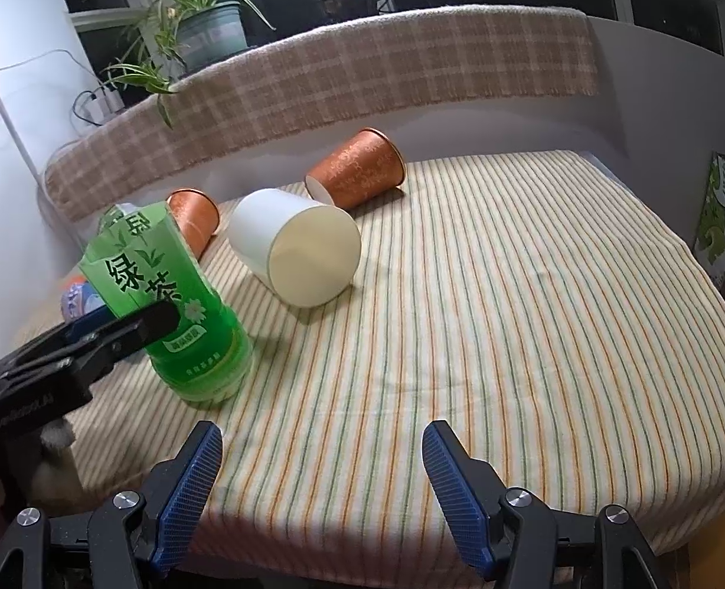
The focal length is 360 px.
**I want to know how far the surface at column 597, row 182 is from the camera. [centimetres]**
~33.3 centimetres

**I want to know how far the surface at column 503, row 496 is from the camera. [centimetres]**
~7.1 centimetres

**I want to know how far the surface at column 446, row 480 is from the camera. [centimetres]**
~8.9 centimetres

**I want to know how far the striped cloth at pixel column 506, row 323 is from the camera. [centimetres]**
~22.0 centimetres

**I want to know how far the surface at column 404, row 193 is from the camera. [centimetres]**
~38.4 centimetres

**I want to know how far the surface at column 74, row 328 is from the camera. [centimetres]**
~18.5 centimetres

